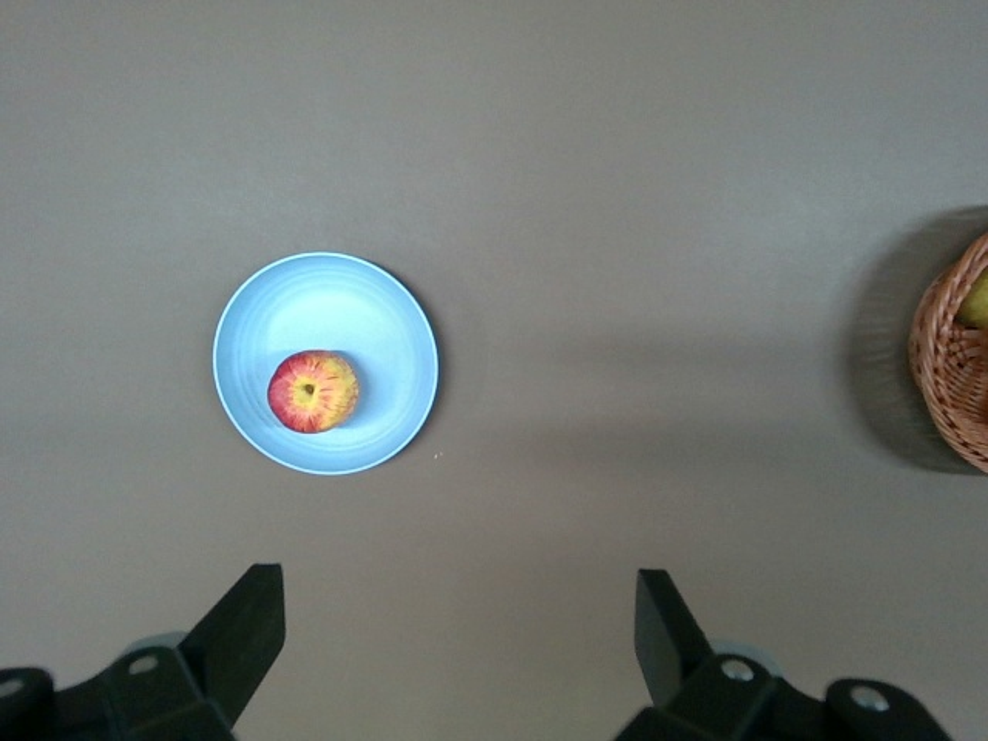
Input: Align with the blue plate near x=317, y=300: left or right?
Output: Left, that's it.
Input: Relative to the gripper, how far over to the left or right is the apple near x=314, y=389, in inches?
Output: From here, 5.6 in left.
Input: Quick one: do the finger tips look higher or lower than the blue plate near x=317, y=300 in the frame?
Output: In the frame, the finger tips appear lower than the blue plate near x=317, y=300.
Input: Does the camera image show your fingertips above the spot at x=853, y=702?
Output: Yes.
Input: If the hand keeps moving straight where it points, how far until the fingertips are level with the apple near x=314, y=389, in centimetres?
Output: Estimated 33.5 cm.
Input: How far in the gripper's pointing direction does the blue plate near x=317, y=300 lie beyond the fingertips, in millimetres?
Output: Around 383 mm to go.
